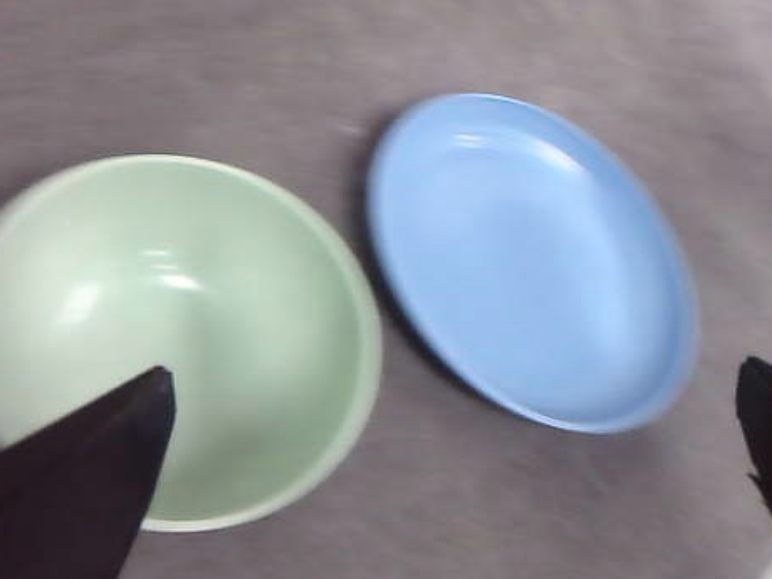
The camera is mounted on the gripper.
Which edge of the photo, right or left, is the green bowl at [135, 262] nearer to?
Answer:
left
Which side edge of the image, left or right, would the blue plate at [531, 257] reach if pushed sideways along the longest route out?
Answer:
left
